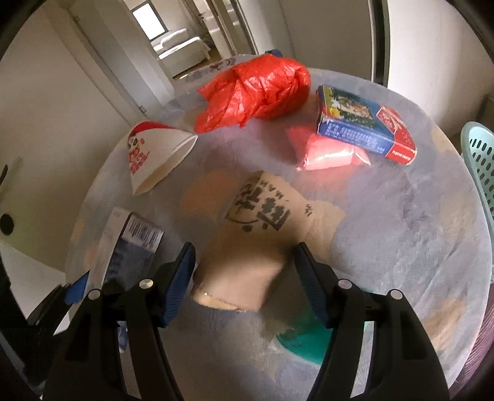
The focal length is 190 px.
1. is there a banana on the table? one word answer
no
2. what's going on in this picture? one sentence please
a black two-fingered gripper is reaching over a round grey table with a brown paper bag, a paper cup, a crumpled red wrapper, a small blue and red box and a few other packets on it.
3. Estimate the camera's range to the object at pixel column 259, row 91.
Approx. 14.8 centimetres
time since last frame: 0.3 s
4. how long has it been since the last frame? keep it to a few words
0.3 s
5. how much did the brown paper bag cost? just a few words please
can't tell from the photo
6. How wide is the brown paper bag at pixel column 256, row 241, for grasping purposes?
Approx. 4.4 centimetres
